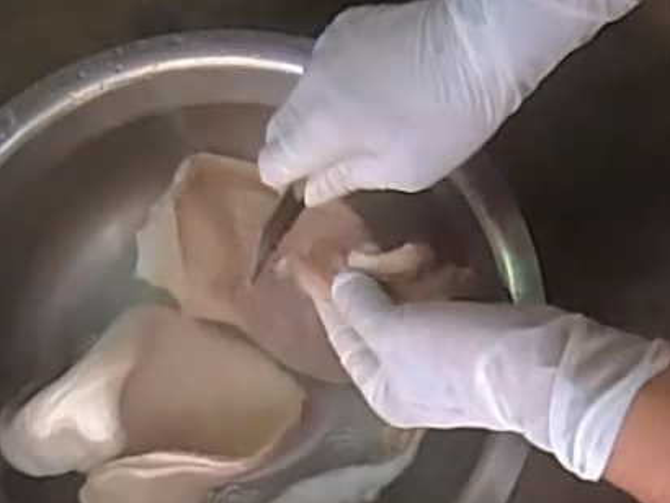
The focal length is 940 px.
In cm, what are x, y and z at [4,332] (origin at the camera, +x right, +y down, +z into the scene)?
(-19.1, 4.7, 55.4)

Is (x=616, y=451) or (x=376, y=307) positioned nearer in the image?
(x=616, y=451)

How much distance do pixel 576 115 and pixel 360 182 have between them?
0.244 meters

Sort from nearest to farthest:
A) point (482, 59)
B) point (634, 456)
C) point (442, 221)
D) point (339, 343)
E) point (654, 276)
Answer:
point (634, 456) < point (482, 59) < point (339, 343) < point (442, 221) < point (654, 276)

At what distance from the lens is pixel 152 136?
57.7 cm

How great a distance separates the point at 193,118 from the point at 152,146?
31 millimetres

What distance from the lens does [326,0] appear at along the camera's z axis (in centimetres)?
68.9

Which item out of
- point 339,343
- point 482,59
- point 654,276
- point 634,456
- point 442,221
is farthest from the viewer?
point 654,276

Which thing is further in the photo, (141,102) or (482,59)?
(141,102)

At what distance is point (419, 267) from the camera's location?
45.7 centimetres

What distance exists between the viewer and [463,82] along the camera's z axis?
1.328 feet

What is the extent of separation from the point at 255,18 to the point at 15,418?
32.7 cm

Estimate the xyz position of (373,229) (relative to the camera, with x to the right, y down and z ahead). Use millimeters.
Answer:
(22, -13, 540)

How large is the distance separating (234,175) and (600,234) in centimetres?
23.7

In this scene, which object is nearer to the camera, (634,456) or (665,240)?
(634,456)

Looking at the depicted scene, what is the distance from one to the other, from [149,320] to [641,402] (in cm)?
28.5

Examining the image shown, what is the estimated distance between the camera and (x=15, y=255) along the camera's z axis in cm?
55.8

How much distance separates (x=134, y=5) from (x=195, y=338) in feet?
0.853

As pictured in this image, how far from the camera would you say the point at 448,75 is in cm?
40.7

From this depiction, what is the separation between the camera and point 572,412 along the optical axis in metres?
0.359

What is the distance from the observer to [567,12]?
1.248 ft

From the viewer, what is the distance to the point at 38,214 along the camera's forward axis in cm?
56.3

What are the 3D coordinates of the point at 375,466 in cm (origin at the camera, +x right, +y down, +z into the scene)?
(2.2, 11.9, 52.3)
